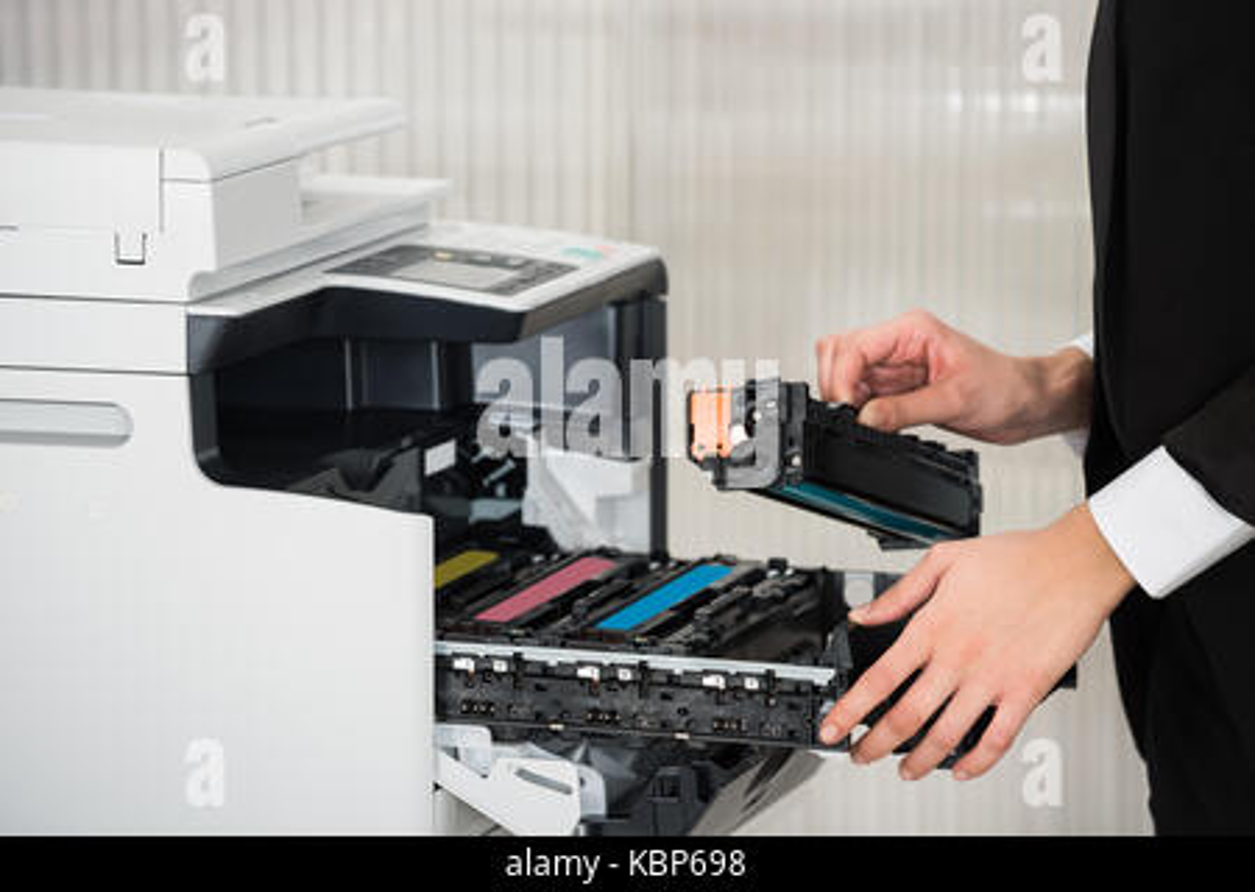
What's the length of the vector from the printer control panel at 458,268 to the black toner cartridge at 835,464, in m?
0.393
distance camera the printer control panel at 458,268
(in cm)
214.2
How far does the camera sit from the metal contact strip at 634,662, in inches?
74.3
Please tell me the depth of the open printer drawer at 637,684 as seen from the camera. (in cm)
188.9
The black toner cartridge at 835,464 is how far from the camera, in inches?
74.0
